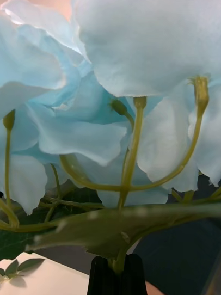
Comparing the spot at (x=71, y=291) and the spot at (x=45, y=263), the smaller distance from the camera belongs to the spot at (x=71, y=291).
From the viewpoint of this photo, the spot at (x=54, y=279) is 54.7 cm away.
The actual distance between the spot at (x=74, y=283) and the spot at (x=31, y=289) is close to 11.4 cm.
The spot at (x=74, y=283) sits 52.7 cm from the camera.
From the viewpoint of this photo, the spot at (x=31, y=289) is 53.0 cm away.
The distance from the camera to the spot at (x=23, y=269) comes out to 58.9 cm.
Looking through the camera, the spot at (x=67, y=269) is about 56.9 cm away.
